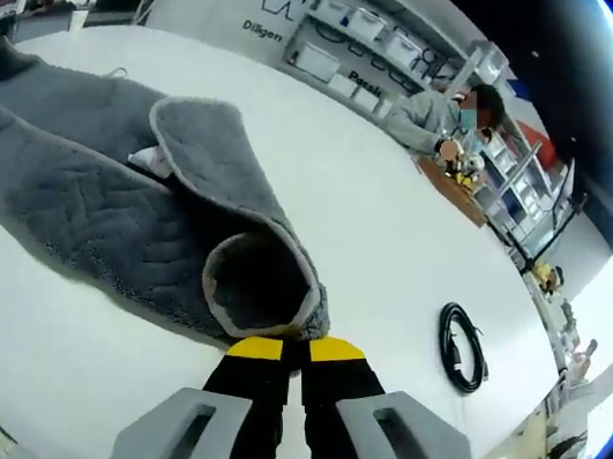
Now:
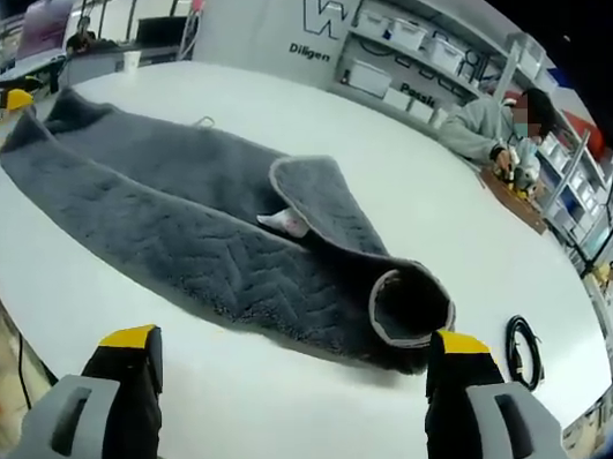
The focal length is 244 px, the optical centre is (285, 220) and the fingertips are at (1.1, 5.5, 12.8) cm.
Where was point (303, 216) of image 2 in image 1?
[168, 154]
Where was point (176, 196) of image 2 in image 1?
[54, 135]
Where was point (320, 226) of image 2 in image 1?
[191, 167]
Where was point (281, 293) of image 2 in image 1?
[117, 235]
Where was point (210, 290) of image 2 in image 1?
[46, 225]
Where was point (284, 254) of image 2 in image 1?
[139, 194]
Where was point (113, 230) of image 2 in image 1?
out of view
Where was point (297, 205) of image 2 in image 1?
[169, 144]
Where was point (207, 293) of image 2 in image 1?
[42, 228]
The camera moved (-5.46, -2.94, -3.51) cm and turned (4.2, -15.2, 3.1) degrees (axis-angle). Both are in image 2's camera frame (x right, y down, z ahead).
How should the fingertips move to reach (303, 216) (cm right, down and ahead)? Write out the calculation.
Same point in image 1: (168, 154)
Lens distortion: too large to triangulate
Depth by eye ≈ 21.0 cm
Right of the camera = (x - centre x) × depth / focal length = (303 - 285) × 21.0 / 244 = 1.5 cm
Down from the camera = (y - centre y) × depth / focal length = (216 - 220) × 21.0 / 244 = -0.3 cm
From the fingertips = (right, down, depth) - fingertips = (1.5, -0.3, 21.0) - (1.1, 5.5, 12.8) = (0.4, -5.8, 8.2) cm
Is that point where the fingertips would close? no
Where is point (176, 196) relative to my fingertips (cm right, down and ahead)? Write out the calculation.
Same point in image 1: (54, 135)
Lens distortion: too large to triangulate
Depth by eye ≈ 22.0 cm
Right of the camera ≈ -10.7 cm
Down from the camera ≈ -2.3 cm
From the fingertips = (right, down, depth) - fingertips = (-10.7, -2.3, 22.0) - (1.1, 5.5, 12.8) = (-11.8, -7.8, 9.2) cm
Is that point where the fingertips would close? no
